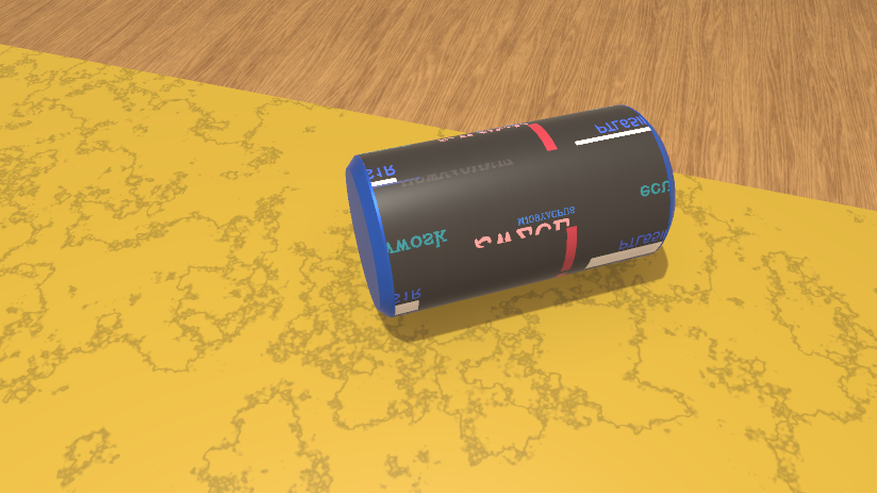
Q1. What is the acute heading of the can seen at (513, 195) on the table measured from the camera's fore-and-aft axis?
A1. 73°

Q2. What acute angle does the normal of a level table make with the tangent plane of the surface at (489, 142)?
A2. 81°

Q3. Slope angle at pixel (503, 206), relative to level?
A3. 43°

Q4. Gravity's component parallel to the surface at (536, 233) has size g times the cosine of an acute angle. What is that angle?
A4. 24°

